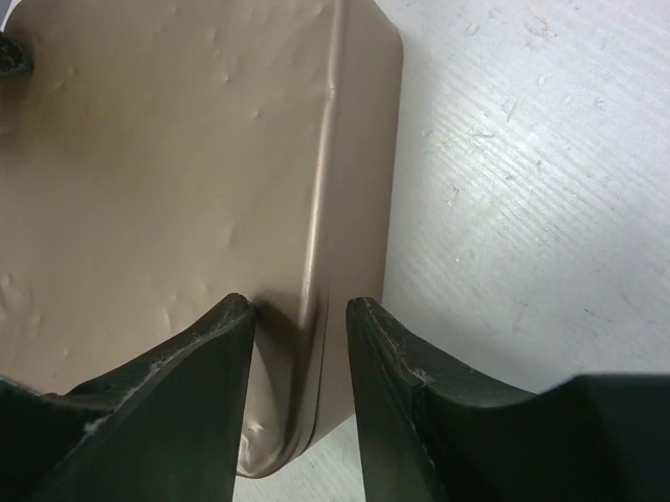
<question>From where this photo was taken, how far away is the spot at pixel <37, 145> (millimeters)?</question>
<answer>203 mm</answer>
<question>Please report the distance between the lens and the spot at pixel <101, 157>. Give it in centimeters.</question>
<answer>18.6 cm</answer>
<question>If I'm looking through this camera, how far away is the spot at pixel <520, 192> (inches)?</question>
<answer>6.9 in</answer>
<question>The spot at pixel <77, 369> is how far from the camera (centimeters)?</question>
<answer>18.5 cm</answer>
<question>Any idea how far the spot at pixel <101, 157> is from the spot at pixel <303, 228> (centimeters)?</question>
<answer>10.4 cm</answer>
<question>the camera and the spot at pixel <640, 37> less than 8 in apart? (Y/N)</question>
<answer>Y</answer>
